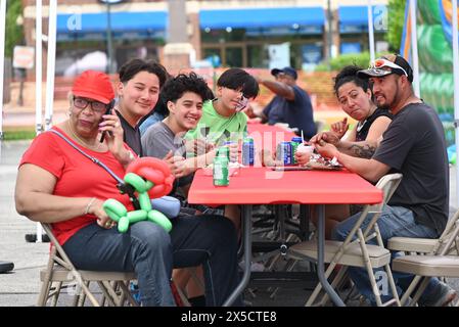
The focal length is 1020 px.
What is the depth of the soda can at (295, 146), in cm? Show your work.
Edge pixels: (295, 136), (295, 163)
True size ≈ 18.4 cm
Apparent size = 163 − 136 = 27 px
Distance = focal length × true size / apparent size = 1020 × 18.4 / 27 = 695.1 cm
